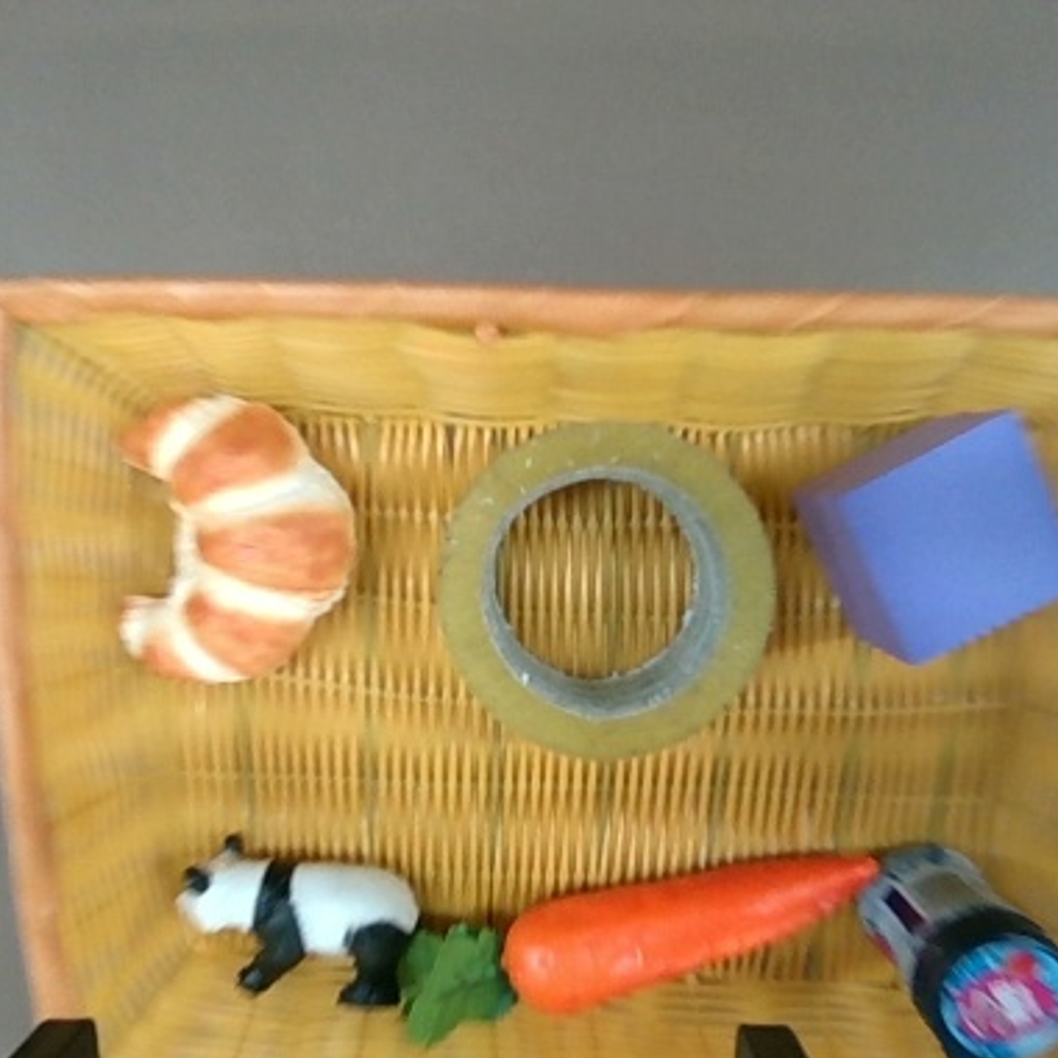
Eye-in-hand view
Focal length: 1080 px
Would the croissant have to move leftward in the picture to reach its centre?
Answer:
no
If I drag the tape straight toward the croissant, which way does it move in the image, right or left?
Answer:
left
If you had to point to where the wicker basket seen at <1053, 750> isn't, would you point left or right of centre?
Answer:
left
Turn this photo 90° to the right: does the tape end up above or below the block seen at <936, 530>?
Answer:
above
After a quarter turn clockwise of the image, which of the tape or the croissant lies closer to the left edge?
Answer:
the tape
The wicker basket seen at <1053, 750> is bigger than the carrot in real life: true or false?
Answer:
true
